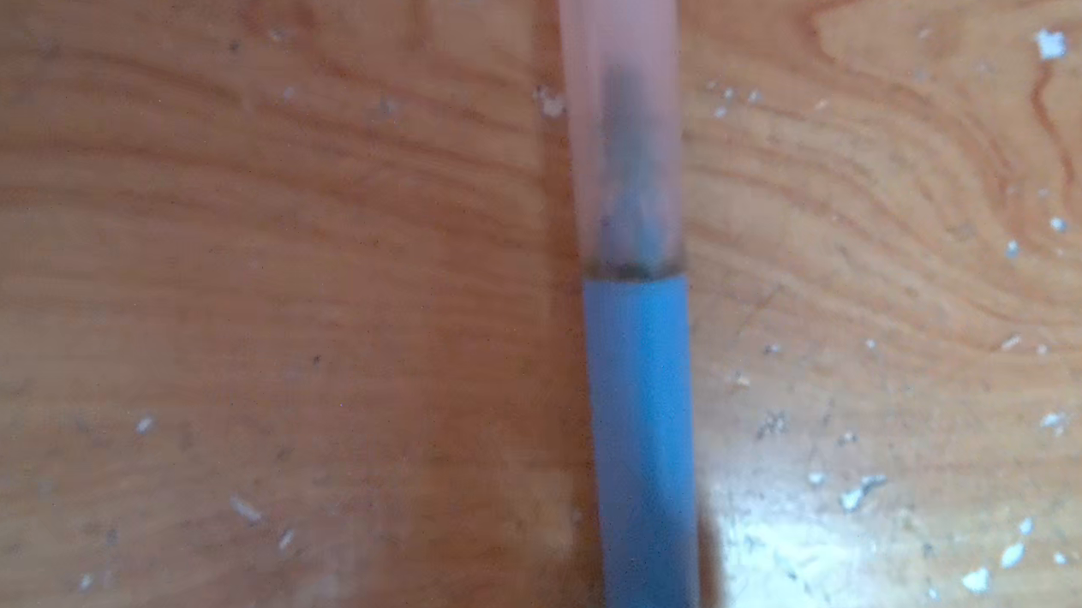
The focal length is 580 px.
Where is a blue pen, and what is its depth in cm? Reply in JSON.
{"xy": [622, 47], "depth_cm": 7.6}
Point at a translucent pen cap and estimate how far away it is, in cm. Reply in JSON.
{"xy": [610, 179], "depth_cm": 7.8}
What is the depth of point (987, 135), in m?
0.094
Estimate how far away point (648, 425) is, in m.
0.082
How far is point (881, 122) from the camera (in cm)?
9.1
